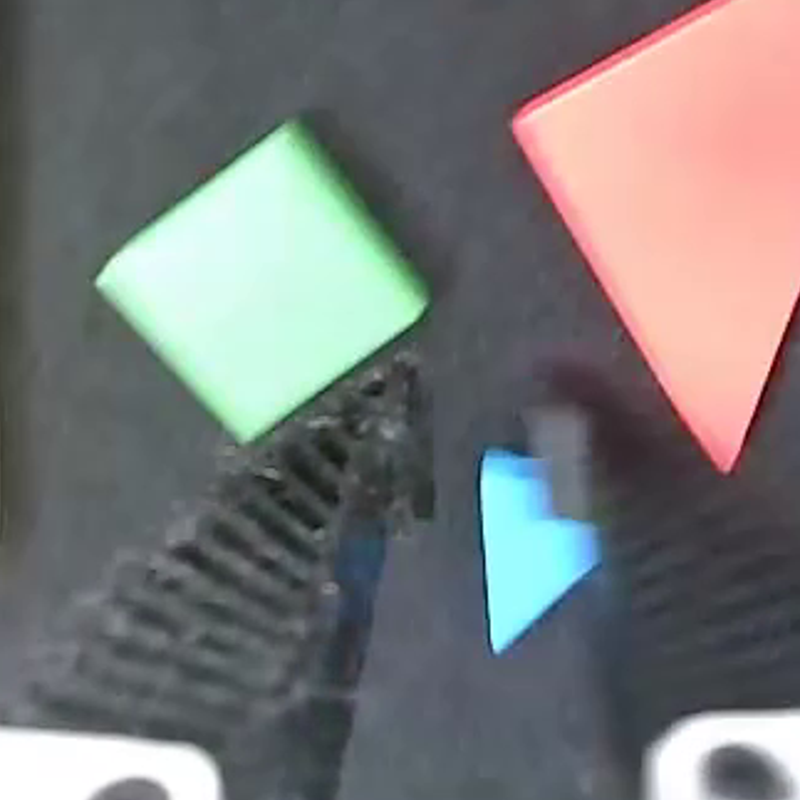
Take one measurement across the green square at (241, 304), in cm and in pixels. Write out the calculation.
True size ~ 3.9 cm
Edges: (166, 363), (364, 210)
Size in pixels = sqrt((364 - 166)**2 + (363 - 210)**2) = 250 px
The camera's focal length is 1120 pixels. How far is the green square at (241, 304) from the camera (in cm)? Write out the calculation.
Depth = focal length * true size / size in pixels = 1120 * 3.9 / 250 = 17.5 cm
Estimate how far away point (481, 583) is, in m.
0.20
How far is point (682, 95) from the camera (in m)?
0.17
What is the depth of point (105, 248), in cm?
17.7
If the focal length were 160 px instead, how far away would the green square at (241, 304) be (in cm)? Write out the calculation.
Depth = focal length * true size / size in pixels = 160 * 3.9 / 250 = 2.5 cm
